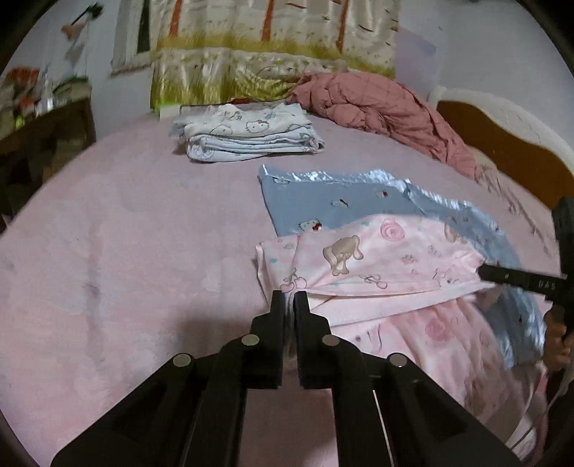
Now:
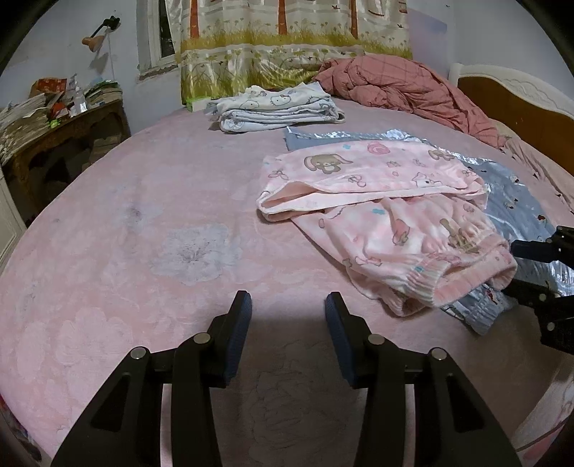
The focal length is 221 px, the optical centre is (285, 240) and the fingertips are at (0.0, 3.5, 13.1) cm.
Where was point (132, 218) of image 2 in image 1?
[91, 302]
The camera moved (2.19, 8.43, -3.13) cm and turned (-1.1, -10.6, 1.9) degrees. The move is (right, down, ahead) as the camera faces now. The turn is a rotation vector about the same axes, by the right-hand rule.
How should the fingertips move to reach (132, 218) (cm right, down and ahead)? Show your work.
In image 1: (91, 302)
Lens distortion: too large to triangulate
Depth ≈ 20.9 cm
Right of the camera ≈ -17.6 cm
Down from the camera ≈ -2.5 cm
From the fingertips = (right, down, depth) - fingertips = (-17.6, -2.5, 20.9) - (0.0, 3.5, 13.1) = (-17.6, -6.0, 7.8) cm
Would closing now pinch that exact spot? no
